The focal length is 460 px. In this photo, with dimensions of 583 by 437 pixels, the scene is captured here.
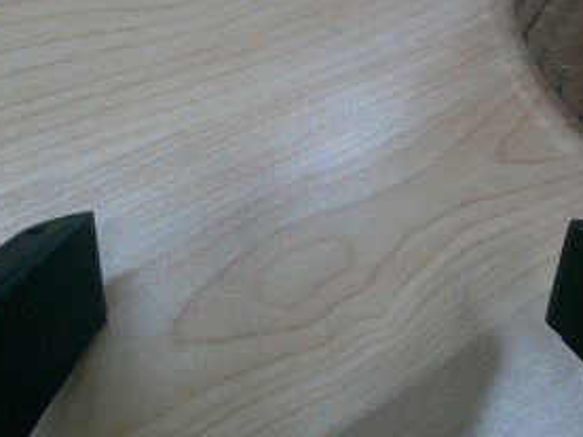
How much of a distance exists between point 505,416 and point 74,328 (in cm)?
8.6

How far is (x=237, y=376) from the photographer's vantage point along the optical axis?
0.092 metres

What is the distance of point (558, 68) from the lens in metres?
0.137

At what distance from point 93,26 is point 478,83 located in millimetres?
113

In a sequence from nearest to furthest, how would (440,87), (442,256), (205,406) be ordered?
(205,406) < (442,256) < (440,87)

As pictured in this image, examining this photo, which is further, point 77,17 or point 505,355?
point 77,17

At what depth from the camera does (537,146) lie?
0.129 m

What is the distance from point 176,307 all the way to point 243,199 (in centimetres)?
3.0

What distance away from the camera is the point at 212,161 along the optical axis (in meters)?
0.113

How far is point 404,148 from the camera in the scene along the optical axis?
12.3 cm

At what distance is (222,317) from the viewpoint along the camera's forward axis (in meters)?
0.097

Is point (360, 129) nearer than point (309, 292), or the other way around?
point (309, 292)

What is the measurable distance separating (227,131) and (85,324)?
5.9 centimetres

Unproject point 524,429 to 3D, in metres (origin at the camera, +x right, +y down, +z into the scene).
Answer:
(0.048, 0.044, 0.095)

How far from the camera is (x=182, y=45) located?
0.128 m

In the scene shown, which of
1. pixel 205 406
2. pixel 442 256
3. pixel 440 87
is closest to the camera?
pixel 205 406

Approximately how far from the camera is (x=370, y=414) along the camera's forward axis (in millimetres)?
92

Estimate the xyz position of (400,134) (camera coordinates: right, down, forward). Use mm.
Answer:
(29, -23, 125)

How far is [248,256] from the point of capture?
0.340ft

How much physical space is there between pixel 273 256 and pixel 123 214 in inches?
1.40

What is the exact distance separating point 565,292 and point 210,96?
0.306 ft

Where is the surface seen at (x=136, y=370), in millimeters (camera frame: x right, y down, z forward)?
(-31, 30, 90)

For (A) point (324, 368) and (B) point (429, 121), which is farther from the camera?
(B) point (429, 121)
